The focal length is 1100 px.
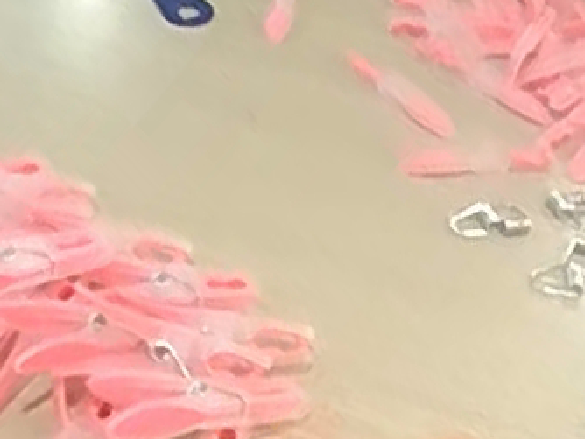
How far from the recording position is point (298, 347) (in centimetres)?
43.5

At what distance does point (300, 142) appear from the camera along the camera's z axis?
54.7cm

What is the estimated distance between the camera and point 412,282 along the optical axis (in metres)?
0.485

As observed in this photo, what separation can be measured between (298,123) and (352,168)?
0.143 ft

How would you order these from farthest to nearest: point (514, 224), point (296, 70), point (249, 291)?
point (296, 70) > point (514, 224) > point (249, 291)

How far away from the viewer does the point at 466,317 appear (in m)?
0.470

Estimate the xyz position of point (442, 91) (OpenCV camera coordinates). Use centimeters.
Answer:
(8.1, -6.9, 58.8)

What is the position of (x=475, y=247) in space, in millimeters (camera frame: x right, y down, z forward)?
(83, 13, 499)

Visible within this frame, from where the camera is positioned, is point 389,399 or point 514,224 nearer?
point 389,399

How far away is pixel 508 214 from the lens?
0.513 m

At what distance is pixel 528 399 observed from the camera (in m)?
0.436

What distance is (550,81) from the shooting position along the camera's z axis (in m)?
0.592

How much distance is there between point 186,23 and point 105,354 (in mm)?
268

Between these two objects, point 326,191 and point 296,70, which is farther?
point 296,70

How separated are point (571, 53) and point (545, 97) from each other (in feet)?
0.142

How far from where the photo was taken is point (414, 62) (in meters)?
0.607

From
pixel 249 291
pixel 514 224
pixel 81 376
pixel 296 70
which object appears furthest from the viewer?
pixel 296 70

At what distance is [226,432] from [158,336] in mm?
47

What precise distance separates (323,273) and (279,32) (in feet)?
0.632

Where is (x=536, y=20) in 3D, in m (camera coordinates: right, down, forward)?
(0.142, -0.116, 0.636)

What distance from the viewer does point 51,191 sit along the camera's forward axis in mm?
490

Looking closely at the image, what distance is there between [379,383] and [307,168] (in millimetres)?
133

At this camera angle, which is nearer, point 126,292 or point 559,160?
point 126,292
